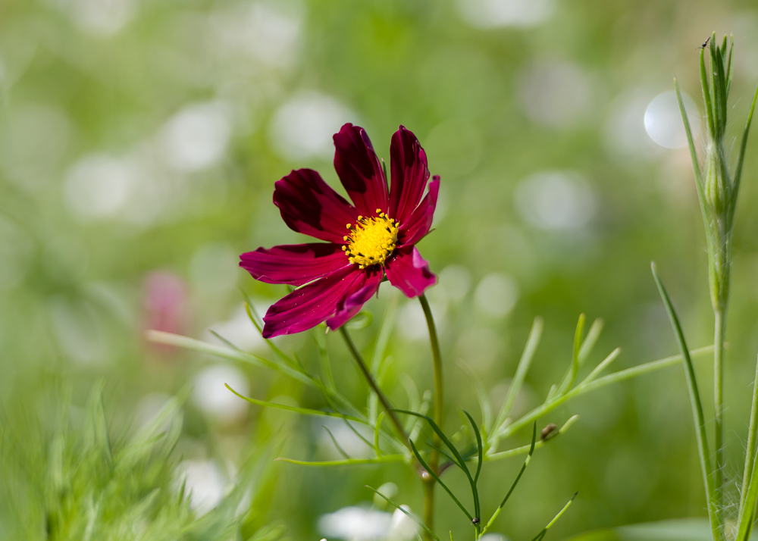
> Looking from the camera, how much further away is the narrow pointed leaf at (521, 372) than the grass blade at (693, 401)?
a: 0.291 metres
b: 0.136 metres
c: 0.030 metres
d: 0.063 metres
c
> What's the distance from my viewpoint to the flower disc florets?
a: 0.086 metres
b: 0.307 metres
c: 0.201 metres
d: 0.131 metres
c
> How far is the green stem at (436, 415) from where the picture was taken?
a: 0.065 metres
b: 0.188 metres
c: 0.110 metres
b
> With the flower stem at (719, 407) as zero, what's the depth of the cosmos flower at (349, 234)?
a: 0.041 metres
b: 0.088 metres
a
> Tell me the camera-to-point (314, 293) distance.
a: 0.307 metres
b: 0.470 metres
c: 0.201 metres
c
